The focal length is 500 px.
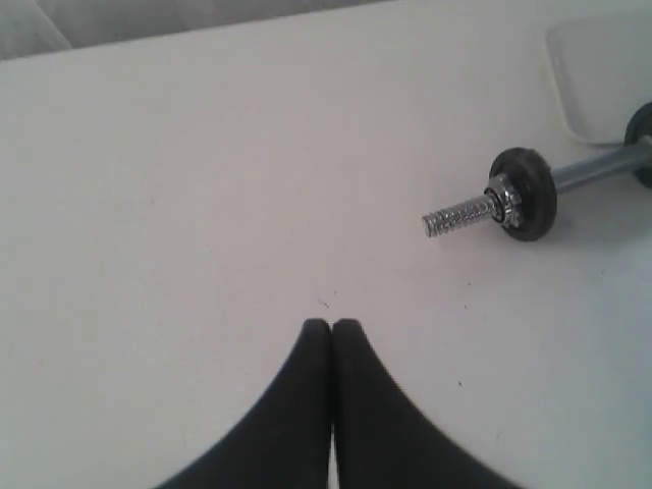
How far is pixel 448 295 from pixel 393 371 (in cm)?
9.5

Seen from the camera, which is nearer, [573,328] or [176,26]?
[573,328]

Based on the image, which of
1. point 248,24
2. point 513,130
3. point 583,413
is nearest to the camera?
point 583,413

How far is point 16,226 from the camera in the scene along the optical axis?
24.61 inches

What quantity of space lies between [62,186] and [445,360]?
515 millimetres

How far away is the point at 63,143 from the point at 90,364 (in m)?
0.332

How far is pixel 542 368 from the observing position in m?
0.456

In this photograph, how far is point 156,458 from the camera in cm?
45.8

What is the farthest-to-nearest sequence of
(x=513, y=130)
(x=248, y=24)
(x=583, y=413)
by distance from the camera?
(x=248, y=24)
(x=513, y=130)
(x=583, y=413)

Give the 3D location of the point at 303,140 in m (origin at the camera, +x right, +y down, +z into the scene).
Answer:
(-0.027, -0.104, 0.639)

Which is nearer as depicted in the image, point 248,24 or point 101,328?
point 101,328

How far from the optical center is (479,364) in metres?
0.465

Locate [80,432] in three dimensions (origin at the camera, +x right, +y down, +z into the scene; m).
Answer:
(-0.230, 0.199, 0.479)

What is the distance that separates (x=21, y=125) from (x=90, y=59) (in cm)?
14.6

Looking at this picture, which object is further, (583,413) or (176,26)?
(176,26)

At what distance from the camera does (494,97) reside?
0.633m

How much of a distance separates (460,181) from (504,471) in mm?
296

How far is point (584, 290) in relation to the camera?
1.606ft

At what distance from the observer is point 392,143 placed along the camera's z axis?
617mm

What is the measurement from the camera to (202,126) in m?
0.674

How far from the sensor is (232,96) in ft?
2.288

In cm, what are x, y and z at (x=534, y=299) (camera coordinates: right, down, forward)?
(20.5, 7.5, 49.2)

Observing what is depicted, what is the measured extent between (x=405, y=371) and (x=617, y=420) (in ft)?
0.584
